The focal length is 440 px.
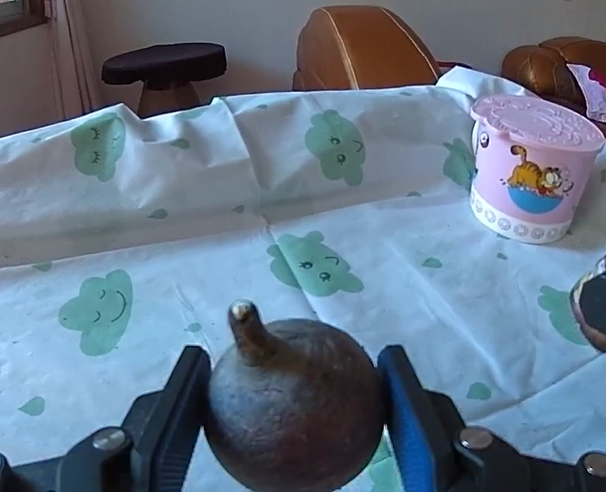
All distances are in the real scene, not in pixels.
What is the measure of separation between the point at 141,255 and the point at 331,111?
0.604ft

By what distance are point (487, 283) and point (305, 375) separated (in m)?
0.189

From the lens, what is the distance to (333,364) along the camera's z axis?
9.7 centimetres

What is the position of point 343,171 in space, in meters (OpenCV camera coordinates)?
(0.030, -0.055, 0.314)

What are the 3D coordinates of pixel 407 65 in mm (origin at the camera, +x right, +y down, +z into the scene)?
(295, -507, 1114)

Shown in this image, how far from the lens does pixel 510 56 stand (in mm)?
2149

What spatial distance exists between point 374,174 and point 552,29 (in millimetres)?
2641

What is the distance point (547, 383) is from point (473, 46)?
250.5 cm

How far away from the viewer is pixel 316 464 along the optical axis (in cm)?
8.8

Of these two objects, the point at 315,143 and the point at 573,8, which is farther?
the point at 573,8

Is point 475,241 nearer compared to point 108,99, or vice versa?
point 475,241

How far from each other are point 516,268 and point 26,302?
309 mm

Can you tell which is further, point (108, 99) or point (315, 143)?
point (108, 99)

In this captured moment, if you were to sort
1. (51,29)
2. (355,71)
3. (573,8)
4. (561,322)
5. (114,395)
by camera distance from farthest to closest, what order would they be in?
(573,8) > (51,29) > (355,71) > (561,322) > (114,395)

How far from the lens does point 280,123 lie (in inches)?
12.56

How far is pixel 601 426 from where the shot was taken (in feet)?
0.514

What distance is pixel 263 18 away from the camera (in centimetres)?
207.6

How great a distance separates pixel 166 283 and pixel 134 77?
1784mm

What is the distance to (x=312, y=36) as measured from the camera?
1.521 metres

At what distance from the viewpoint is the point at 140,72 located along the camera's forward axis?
5.553ft

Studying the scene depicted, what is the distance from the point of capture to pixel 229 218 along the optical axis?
0.950 ft

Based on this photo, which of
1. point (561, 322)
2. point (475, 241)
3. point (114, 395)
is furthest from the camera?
point (475, 241)

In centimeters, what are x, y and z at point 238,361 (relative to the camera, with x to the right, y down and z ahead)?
(-1.5, 2.7, 9.7)
